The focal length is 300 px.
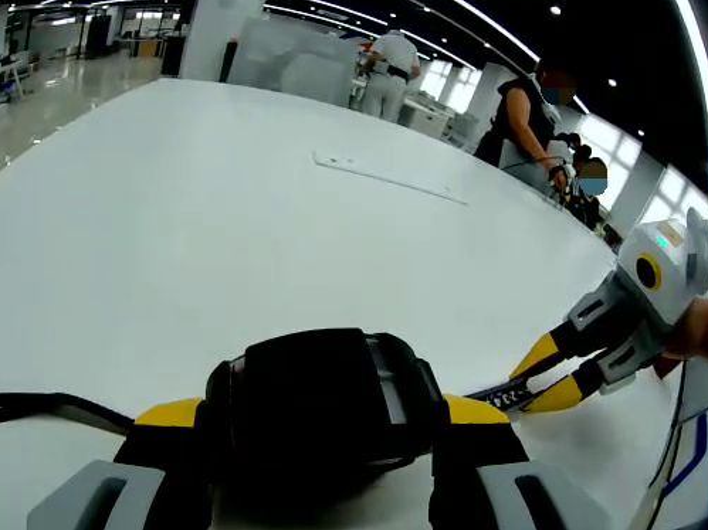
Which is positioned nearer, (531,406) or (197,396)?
(197,396)

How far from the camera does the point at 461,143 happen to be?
13.795 feet

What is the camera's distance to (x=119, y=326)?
0.14 m

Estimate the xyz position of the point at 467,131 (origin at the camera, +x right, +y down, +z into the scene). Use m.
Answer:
(1.847, -2.130, 4.240)

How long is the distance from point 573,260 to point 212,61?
15.936ft

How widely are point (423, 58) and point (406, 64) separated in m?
4.51

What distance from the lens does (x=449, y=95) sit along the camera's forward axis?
563.7 cm

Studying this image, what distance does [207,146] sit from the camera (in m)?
0.36

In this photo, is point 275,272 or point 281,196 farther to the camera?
point 281,196

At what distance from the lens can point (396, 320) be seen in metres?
0.23

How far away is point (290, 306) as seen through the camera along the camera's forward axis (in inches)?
8.06

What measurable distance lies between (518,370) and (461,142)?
4774mm

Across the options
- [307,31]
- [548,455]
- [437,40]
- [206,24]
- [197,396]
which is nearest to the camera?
[197,396]

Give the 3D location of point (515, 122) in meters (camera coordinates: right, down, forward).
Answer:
(0.765, -0.656, 1.141)

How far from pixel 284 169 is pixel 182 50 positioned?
16.838 feet

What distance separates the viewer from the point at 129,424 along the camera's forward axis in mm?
97

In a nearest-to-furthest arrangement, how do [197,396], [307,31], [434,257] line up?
[197,396], [434,257], [307,31]

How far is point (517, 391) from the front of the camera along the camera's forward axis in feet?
0.64

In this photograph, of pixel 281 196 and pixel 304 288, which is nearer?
pixel 304 288

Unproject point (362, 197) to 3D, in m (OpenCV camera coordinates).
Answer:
(0.012, -0.089, 0.390)

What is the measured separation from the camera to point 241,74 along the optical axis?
2.766 feet

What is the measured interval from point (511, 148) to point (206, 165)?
1.39 meters

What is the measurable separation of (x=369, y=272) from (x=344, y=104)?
96.8 centimetres
